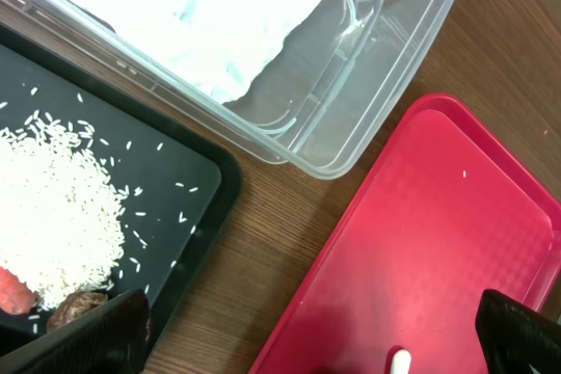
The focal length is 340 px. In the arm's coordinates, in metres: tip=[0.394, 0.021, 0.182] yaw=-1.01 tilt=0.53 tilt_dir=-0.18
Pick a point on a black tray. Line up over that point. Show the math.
Black tray: pixel (192, 162)
Where the gripper would land: (229, 213)
Error right in the picture ≈ -0.027 m
Error up in the picture ≈ 0.040 m
Picture right, in the arm's axes = (cos(yaw), sin(yaw)) = (cos(-1.01), sin(-1.01)) = (0.532, -0.847)
Picture up, in the arm's axes = (-sin(yaw), cos(yaw)) = (0.847, 0.532)
Move = error right * picture right + error up * picture up = -0.027 * (0.532, -0.847) + 0.040 * (0.847, 0.532) = (0.020, 0.044) m
Target = tip + move = (0.394, 0.021) + (0.020, 0.044) = (0.414, 0.065) m
Length of the move = sqrt(0.020^2 + 0.044^2) = 0.048 m
Lined up before moving (within 0.02 m)? 0.048 >= 0.02, so no
